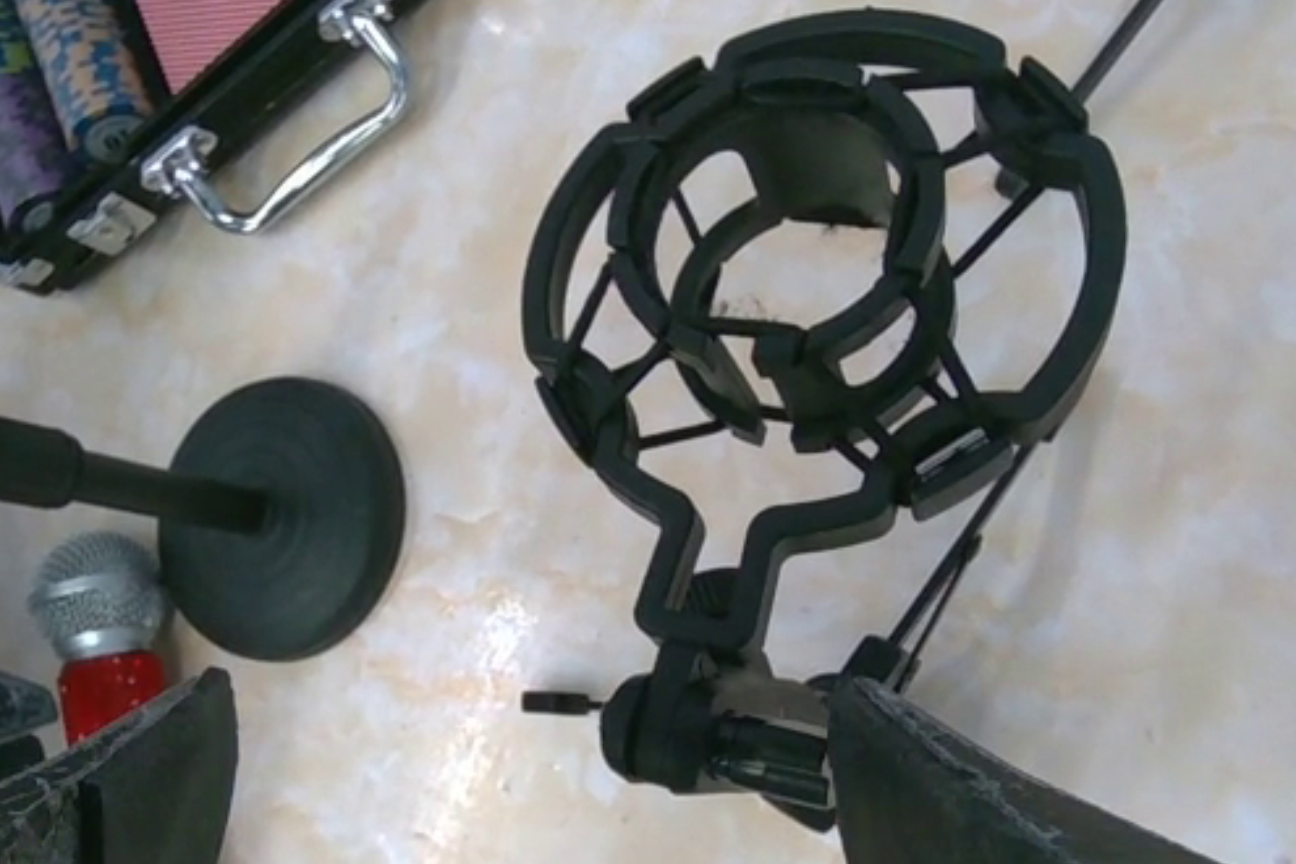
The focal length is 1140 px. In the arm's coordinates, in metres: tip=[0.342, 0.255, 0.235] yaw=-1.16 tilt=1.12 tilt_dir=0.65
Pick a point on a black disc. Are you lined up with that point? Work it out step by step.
Black disc: pixel (278, 587)
Spot straight below the gripper: (605, 707)
Error right in the picture: about -0.201 m
Error up in the picture: about 0.055 m
Picture right, in the arm's axes = (cos(yaw), sin(yaw)) = (cos(-1.16), sin(-1.16)) = (0.399, -0.917)
Picture up, in the arm's axes = (-sin(yaw), cos(yaw)) = (0.917, 0.399)
Move = error right * picture right + error up * picture up = -0.201 * (0.399, -0.917) + 0.055 * (0.917, 0.399) = (-0.030, 0.206) m
Target = tip + move = (0.342, 0.255) + (-0.030, 0.206) = (0.312, 0.461) m
Length of the move = sqrt((-0.030)^2 + 0.206^2) = 0.208 m
Lined up (within 0.02 m)? 0.208 >= 0.02, so no
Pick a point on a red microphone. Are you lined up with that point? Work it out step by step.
Red microphone: pixel (92, 600)
Spot straight below the gripper: (605, 707)
Error right in the picture: about -0.268 m
Error up in the picture: about 0.050 m
Picture right, in the arm's axes = (cos(yaw), sin(yaw)) = (cos(-1.16), sin(-1.16)) = (0.399, -0.917)
Picture up, in the arm's axes = (-sin(yaw), cos(yaw)) = (0.917, 0.399)
Move = error right * picture right + error up * picture up = -0.268 * (0.399, -0.917) + 0.050 * (0.917, 0.399) = (-0.061, 0.266) m
Target = tip + move = (0.342, 0.255) + (-0.061, 0.266) = (0.281, 0.521) m
Length of the move = sqrt((-0.061)^2 + 0.266^2) = 0.273 m
Lined up (within 0.02 m)? 0.273 >= 0.02, so no
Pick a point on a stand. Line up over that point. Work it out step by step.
Stand: pixel (278, 493)
Spot straight below the gripper: (605, 707)
Error right in the picture: about -0.201 m
Error up in the picture: about 0.090 m
Picture right, in the arm's axes = (cos(yaw), sin(yaw)) = (cos(-1.16), sin(-1.16)) = (0.399, -0.917)
Picture up, in the arm's axes = (-sin(yaw), cos(yaw)) = (0.917, 0.399)
Move = error right * picture right + error up * picture up = -0.201 * (0.399, -0.917) + 0.090 * (0.917, 0.399) = (0.002, 0.220) m
Target = tip + move = (0.342, 0.255) + (0.002, 0.220) = (0.344, 0.475) m
Length of the move = sqrt(0.002^2 + 0.220^2) = 0.220 m
Lined up before the move (within 0.02 m)? 0.220 >= 0.02, so no
